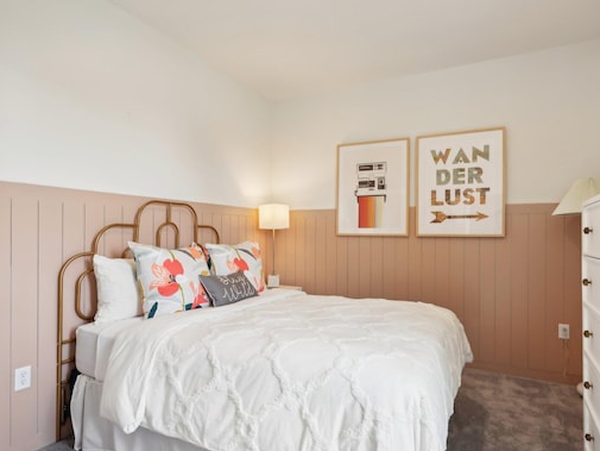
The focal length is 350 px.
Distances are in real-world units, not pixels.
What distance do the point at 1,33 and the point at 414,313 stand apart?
2652mm

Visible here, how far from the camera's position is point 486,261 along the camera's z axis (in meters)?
2.91

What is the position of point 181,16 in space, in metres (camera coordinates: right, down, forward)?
(-0.81, -1.44, 2.49)

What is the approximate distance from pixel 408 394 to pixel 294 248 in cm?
272

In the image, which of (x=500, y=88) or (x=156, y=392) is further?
(x=500, y=88)

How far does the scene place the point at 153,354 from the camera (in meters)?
1.65

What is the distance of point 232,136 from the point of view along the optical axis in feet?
11.3

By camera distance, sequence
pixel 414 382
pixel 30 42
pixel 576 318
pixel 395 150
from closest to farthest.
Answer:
1. pixel 414 382
2. pixel 30 42
3. pixel 576 318
4. pixel 395 150

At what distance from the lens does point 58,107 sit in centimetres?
211

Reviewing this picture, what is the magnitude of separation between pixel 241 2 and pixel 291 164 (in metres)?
1.76

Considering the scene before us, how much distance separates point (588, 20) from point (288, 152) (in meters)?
2.72

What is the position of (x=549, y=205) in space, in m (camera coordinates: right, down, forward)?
(2.02, -0.16, 2.70)

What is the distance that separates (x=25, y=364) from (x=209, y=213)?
5.29ft

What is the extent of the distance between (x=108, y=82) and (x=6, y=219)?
1052 mm

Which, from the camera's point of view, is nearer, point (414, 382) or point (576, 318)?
point (414, 382)

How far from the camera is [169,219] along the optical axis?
2.73 meters

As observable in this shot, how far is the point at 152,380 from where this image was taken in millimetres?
1607

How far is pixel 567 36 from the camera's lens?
2.54 metres

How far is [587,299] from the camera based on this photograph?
1.58 m

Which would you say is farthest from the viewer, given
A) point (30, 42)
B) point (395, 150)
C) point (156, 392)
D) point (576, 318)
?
point (395, 150)

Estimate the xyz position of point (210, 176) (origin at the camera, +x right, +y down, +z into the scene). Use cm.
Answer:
(-79, -43, 319)

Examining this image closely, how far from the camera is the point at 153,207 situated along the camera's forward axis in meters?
2.64

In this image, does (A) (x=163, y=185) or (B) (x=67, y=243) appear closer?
(B) (x=67, y=243)
